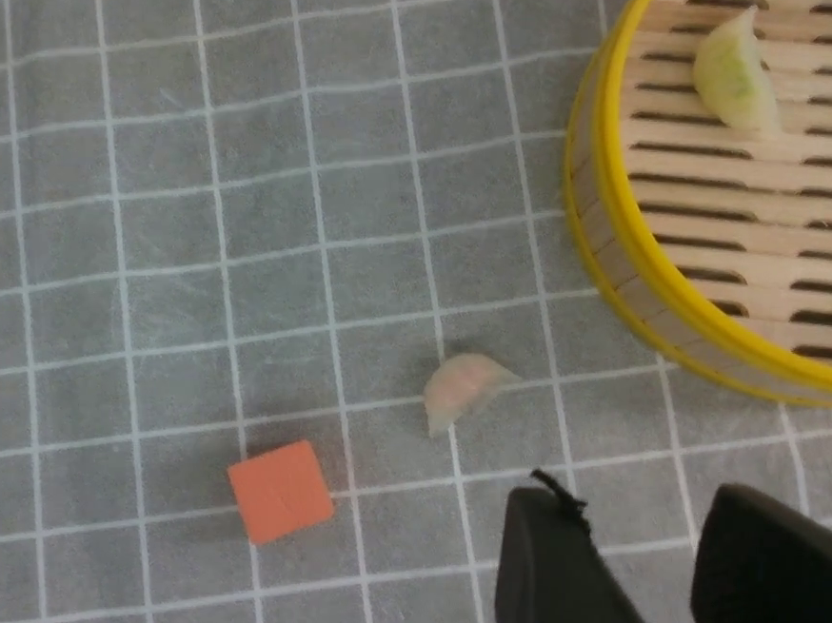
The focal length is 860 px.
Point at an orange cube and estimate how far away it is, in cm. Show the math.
Position in the image: (276, 479)
Edge pixels: (238, 507), (323, 477)
Apparent size = sqrt((323 - 238)^2 + (507 - 477)^2) = 90 px
Real size ≈ 3.7 cm
Depth = focal length * real size / apparent size = 860 * 3.7 / 90 = 35.4 cm
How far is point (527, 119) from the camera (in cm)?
40.7
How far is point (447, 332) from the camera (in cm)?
39.6
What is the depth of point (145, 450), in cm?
39.7
